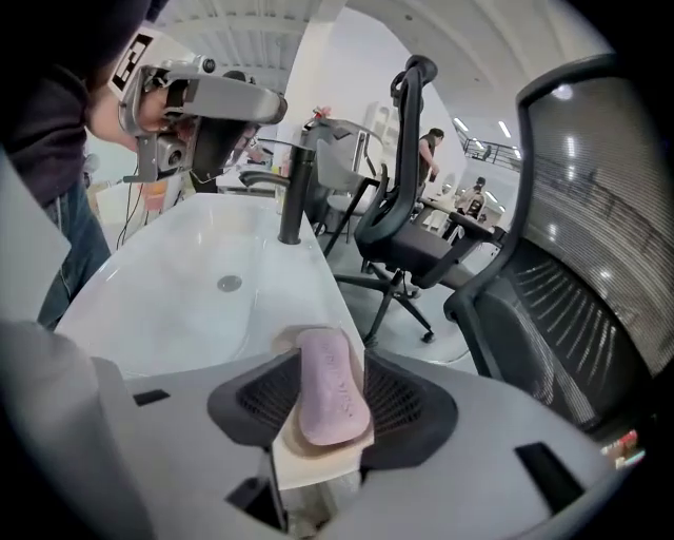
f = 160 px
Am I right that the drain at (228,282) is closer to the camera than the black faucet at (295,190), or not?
No

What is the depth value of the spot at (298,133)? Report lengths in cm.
130 cm

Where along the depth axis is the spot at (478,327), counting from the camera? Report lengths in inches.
11 in

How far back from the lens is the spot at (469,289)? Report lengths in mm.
329 mm

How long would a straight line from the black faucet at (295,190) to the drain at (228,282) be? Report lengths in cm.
26 cm

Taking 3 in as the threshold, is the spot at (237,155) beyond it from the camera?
Yes

